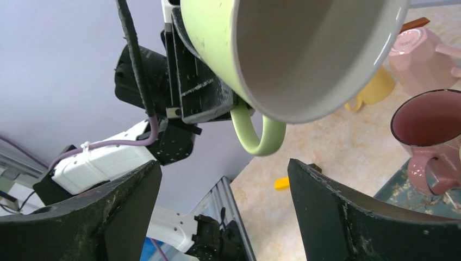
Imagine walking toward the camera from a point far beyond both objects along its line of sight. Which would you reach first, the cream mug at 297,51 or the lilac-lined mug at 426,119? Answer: the lilac-lined mug
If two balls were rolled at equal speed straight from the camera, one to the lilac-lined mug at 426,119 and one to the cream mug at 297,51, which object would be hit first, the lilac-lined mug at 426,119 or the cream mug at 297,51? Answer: the cream mug
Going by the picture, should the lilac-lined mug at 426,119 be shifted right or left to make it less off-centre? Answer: left
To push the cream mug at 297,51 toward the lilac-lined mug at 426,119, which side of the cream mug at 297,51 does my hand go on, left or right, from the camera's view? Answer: left
